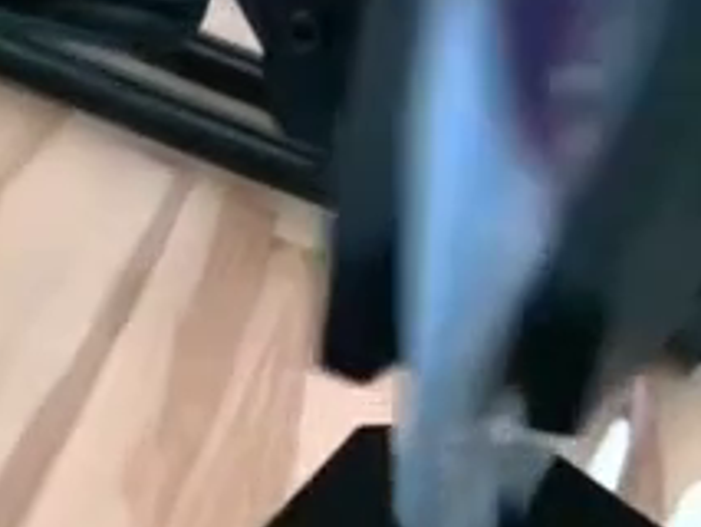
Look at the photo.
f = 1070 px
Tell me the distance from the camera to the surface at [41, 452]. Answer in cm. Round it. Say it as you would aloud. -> Thirty-nine centimetres
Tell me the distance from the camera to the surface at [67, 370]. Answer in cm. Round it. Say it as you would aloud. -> Forty-two centimetres
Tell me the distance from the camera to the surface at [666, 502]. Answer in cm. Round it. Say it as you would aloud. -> Forty-eight centimetres
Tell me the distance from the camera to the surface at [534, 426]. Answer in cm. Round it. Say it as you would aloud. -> Eight centimetres
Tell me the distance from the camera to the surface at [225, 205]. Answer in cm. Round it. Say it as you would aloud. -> Fifty-one centimetres
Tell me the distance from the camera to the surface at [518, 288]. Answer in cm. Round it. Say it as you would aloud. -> Eight centimetres
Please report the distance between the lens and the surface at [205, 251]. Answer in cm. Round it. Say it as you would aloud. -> Forty-nine centimetres
